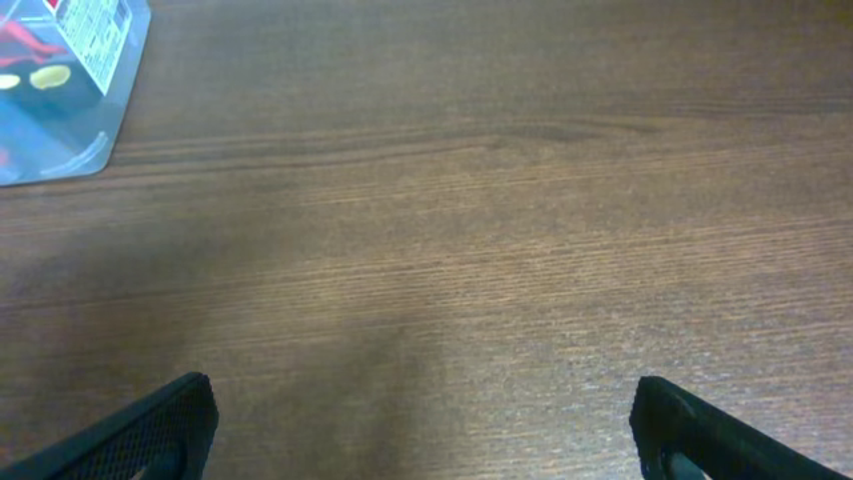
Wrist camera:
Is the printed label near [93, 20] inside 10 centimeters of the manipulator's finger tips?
Nope
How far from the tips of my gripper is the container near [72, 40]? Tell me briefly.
approx 25.8 centimeters
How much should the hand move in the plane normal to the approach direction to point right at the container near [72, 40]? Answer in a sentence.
Move 18.1 centimeters to the left and 7.2 centimeters up.
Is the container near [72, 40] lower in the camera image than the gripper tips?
Nope.
